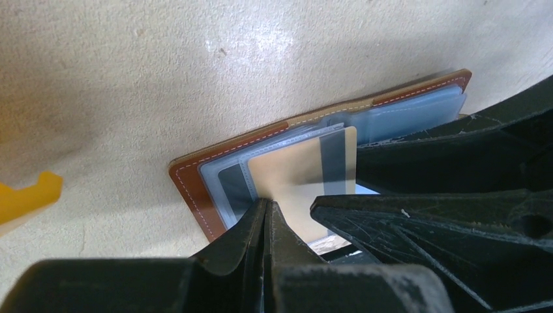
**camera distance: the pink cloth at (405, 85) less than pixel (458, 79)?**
I can't see the pink cloth here.

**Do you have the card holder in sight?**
Yes

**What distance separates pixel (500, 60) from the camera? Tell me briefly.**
Approximately 167 millimeters.

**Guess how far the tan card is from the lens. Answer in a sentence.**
That's 148 millimeters.

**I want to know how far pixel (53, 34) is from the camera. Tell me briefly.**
Around 78 millimeters.

